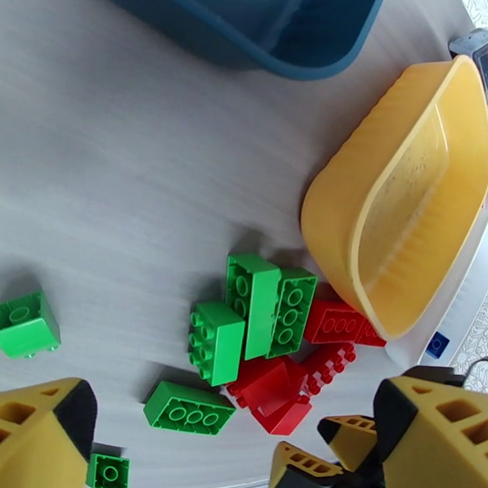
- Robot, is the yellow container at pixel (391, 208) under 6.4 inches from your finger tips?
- No.
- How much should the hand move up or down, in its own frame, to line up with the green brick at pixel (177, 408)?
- Down 11.7 centimeters.
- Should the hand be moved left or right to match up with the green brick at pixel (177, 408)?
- Left.
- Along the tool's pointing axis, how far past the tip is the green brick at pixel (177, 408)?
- Approx. 8.0 centimeters.
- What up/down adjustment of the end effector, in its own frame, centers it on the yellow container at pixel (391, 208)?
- Down 2.4 centimeters.
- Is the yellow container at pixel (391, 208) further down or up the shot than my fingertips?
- Up.
